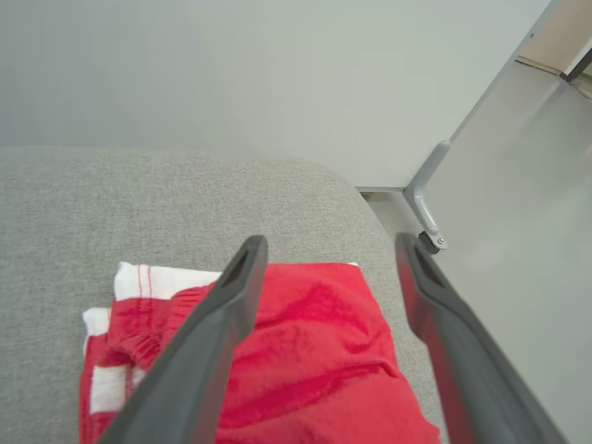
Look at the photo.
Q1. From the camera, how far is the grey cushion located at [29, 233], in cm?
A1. 20.6

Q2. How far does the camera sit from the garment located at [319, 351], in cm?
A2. 16.3

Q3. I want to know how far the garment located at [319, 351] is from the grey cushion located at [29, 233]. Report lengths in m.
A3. 0.189

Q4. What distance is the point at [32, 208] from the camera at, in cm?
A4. 21.8

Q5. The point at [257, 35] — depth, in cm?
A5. 47.7

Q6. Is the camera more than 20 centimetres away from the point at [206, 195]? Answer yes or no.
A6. yes

